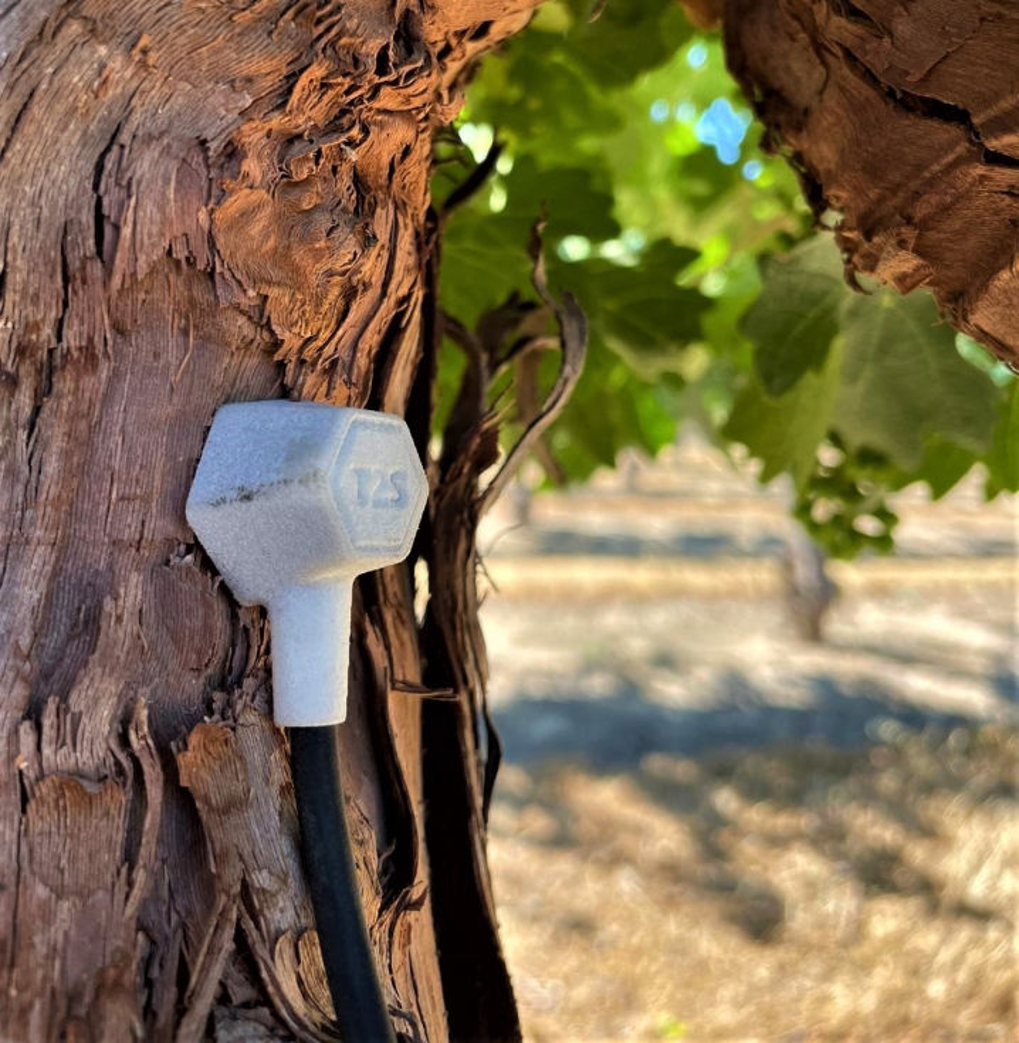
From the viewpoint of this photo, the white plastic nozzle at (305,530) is 11.0 inches away.
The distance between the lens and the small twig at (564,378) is 13.7 inches.
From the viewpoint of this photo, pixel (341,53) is 11.4 inches away.
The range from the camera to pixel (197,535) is 11.2 inches.
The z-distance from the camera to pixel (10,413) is 11.1 inches.
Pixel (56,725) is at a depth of 10.8 inches.
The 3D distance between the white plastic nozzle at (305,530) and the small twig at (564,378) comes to 3.4 inches.
